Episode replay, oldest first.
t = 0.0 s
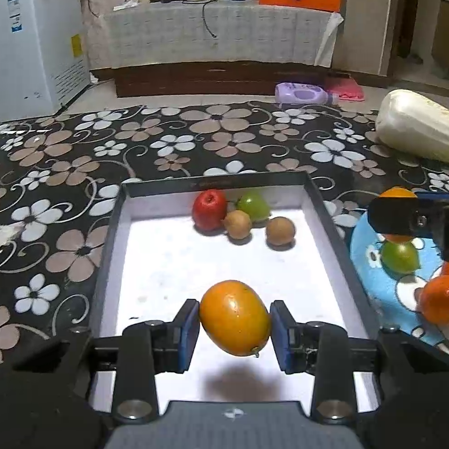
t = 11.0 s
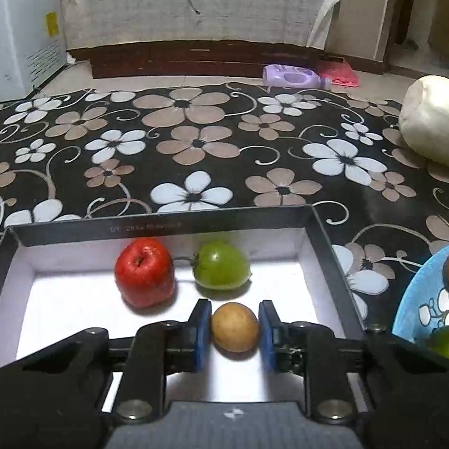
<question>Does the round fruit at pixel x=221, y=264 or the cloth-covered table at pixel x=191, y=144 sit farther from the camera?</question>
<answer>cloth-covered table</answer>
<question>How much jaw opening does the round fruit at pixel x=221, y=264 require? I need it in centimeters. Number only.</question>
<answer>3.1</answer>
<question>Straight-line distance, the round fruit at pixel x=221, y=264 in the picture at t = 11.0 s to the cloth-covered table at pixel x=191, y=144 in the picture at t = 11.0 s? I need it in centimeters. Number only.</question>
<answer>15.9</answer>
